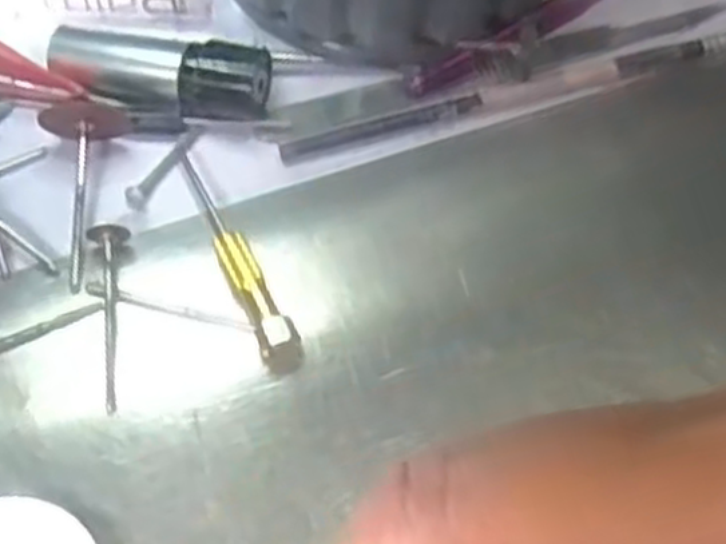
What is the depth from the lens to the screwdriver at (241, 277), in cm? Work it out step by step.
Edges: (186, 155), (290, 372)
True size across the line of sight ≈ 5.9 cm
Size in the image = √((290 − 186)² + (372 − 155)²) = 241 px
Focal length ≈ 1060 px
Depth = focal length × true size ÷ size in the image = 1060 × 5.9 ÷ 241 = 26.0 cm
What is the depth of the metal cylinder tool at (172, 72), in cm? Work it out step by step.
Edges: (46, 62), (271, 84)
True size across the line of sight ≈ 6.0 cm
Size in the image = √((271 − 46)² + (84 − 62)²) = 226 px
Depth = focal length × true size ÷ size in the image = 1060 × 6.0 ÷ 226 = 28.1 cm
